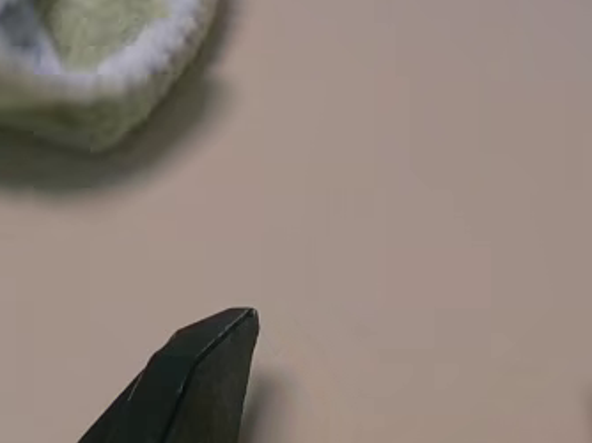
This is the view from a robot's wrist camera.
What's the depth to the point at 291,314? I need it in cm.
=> That's 16.5 centimetres.
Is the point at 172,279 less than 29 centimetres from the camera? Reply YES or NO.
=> YES
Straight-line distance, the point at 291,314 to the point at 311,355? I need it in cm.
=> Approximately 1.3 centimetres.
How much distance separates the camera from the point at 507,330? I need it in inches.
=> 6.6 inches.
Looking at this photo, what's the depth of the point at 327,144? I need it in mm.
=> Estimated at 223 millimetres.
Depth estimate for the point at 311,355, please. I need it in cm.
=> Roughly 15.5 centimetres.
